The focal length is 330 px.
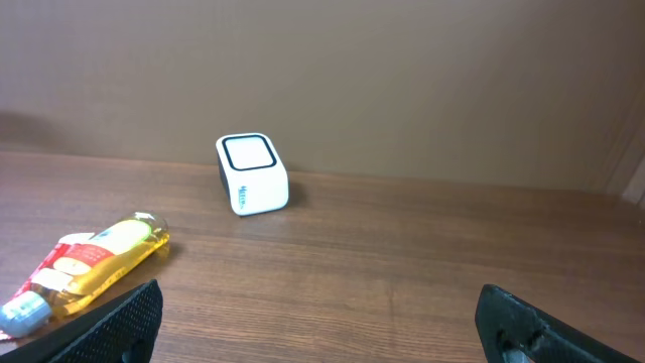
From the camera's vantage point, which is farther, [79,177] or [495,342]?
[79,177]

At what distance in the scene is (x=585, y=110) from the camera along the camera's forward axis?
0.539 metres

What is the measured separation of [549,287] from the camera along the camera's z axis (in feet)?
1.226

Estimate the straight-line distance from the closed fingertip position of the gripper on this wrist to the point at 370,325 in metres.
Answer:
0.248

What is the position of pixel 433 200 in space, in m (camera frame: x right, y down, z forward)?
(0.195, 0.034, 0.556)

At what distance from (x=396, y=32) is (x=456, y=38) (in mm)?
93

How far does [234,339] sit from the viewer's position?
293 millimetres

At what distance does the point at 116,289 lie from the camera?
33.8 cm

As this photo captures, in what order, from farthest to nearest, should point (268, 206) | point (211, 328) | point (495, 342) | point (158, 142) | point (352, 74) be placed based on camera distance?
point (158, 142) → point (352, 74) → point (268, 206) → point (211, 328) → point (495, 342)

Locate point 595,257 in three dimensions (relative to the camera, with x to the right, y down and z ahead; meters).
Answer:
(0.366, 0.103, 0.430)

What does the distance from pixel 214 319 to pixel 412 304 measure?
20.1 centimetres

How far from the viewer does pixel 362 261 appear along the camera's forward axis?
0.401m

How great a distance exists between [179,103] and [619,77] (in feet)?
2.407

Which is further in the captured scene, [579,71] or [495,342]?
[579,71]

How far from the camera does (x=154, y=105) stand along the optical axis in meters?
0.601

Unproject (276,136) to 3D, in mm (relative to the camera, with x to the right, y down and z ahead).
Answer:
(-80, -81, 609)

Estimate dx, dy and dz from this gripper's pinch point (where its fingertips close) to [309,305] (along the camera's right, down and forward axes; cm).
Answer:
(-1.0, 9.3, 24.0)

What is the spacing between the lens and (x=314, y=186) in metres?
0.583

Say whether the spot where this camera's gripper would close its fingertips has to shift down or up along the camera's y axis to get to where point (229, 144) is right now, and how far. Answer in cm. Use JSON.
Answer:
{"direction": "up", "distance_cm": 9.0}

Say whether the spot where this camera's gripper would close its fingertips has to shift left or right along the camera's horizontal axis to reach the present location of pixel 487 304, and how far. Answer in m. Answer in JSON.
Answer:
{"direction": "right", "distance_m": 0.046}

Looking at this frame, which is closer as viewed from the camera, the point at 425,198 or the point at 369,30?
the point at 369,30

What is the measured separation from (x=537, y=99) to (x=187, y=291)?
0.594 metres

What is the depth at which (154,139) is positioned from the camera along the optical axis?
2.078 ft

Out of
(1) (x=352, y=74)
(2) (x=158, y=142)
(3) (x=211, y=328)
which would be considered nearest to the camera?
(3) (x=211, y=328)

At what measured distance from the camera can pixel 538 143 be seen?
572 millimetres

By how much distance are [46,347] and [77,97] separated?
0.707 m

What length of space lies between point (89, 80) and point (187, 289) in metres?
0.478
